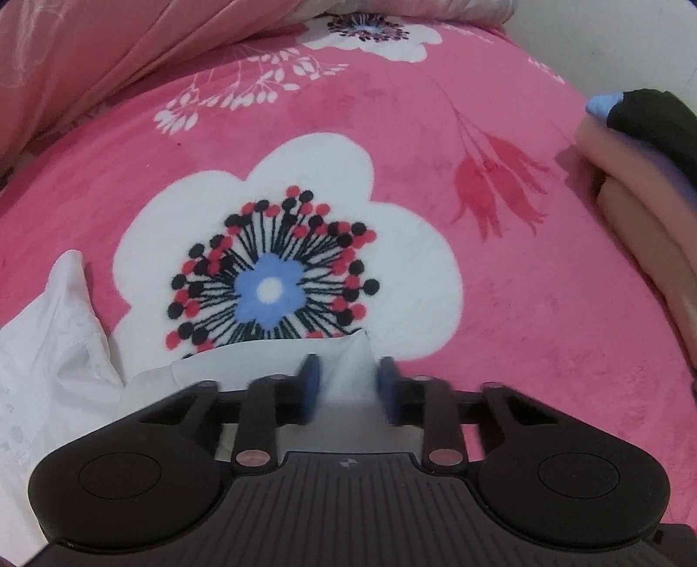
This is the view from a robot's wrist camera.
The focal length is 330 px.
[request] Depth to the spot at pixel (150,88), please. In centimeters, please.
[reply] 24.6cm
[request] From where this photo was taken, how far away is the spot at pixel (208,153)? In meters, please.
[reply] 0.221m
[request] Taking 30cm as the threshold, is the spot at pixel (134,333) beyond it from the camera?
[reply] no
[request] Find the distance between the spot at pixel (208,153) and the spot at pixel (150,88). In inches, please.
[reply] 5.7in
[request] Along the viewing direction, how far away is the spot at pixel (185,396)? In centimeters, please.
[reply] 8.4cm
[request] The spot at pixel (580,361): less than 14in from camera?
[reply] yes
